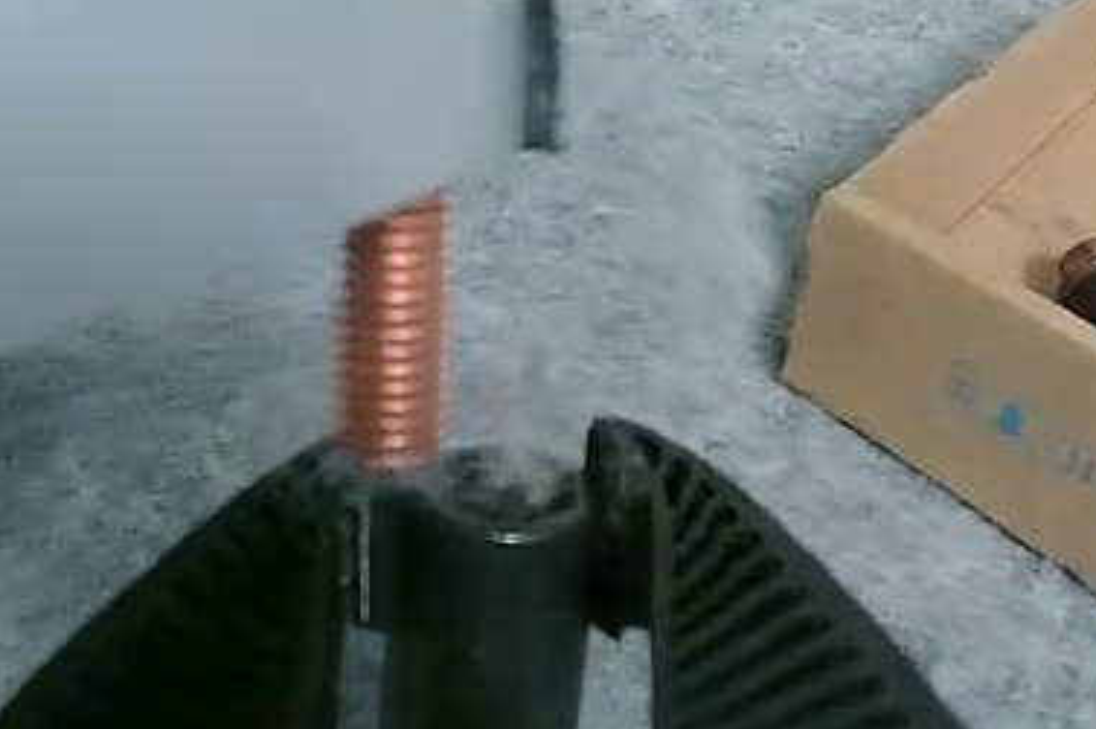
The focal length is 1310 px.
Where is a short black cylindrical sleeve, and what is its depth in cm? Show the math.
Pixel: (475, 695)
Edges: (385, 668), (582, 668)
Apparent size = 582 − 385 = 197 px
Real size ≈ 1.7 cm
Distance = focal length × real size / apparent size = 1310 × 1.7 / 197 = 11.3 cm
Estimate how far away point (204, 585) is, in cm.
9.7
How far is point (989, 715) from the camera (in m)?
0.218
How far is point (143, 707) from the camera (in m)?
0.086
